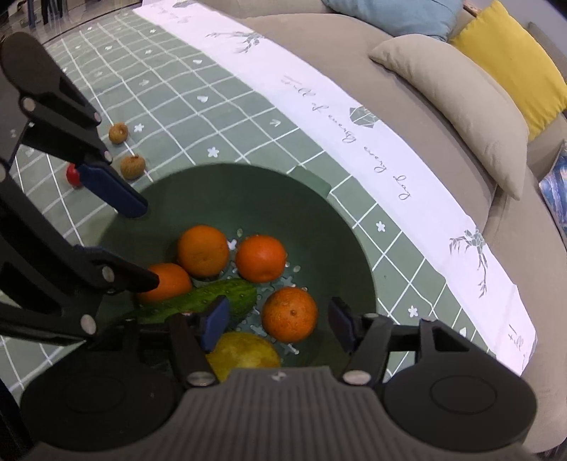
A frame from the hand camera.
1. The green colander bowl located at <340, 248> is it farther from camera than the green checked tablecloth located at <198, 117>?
no
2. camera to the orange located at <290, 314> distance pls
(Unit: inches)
7.9
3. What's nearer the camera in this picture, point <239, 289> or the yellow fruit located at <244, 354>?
yellow fruit located at <244, 354>
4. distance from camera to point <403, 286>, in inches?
10.9
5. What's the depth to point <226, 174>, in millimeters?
194
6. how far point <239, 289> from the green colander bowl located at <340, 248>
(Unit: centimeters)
8.4
